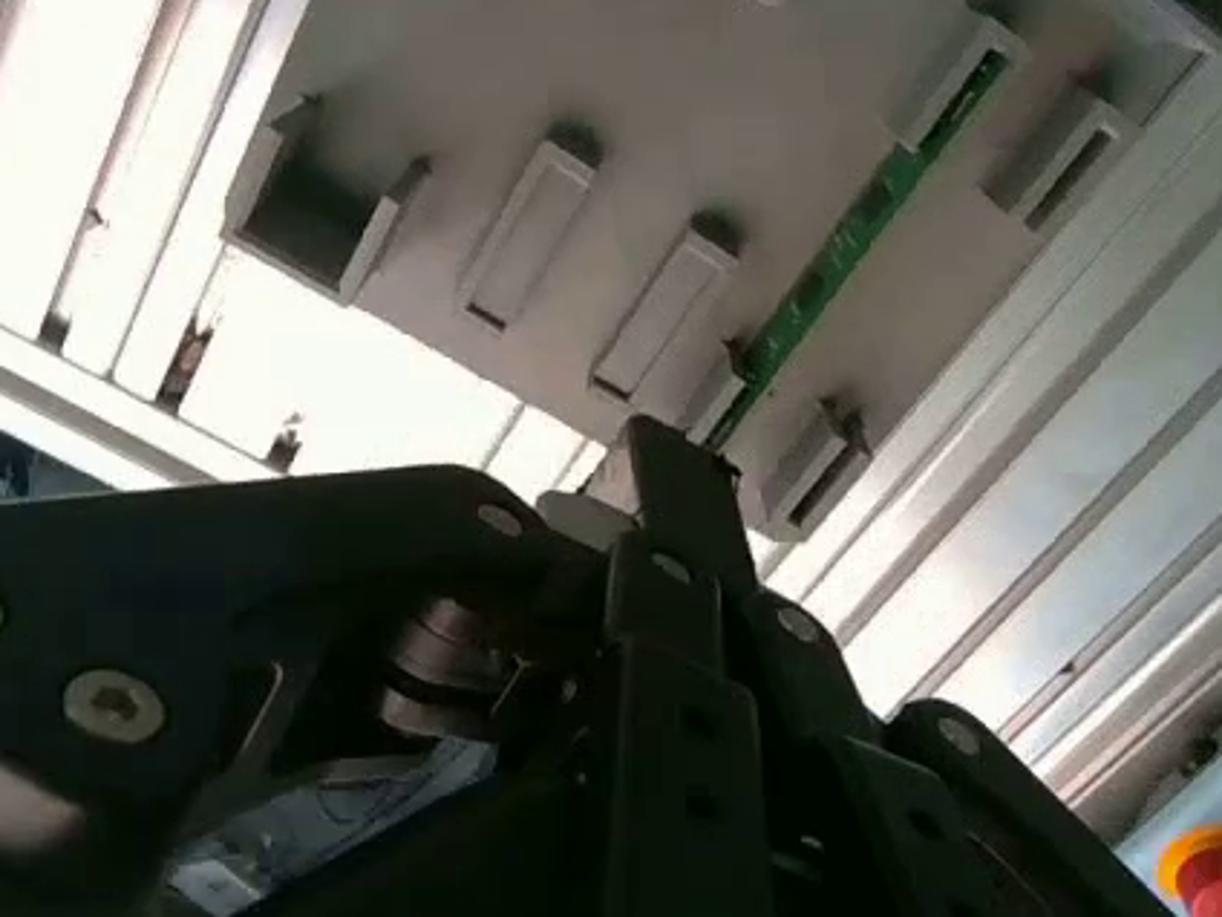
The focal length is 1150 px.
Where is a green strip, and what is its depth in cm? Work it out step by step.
Location: (886, 191)
Endpoints: (747, 379), (994, 52)
Apparent size = √((994 − 747)² + (379 − 52)²) = 410 px
Physical size ≈ 10.5 cm
Depth = focal length × physical size / apparent size = 1150 × 10.5 / 410 = 29.5 cm
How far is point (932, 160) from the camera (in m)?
0.289
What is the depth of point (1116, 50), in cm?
30.1
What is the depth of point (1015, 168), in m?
0.309
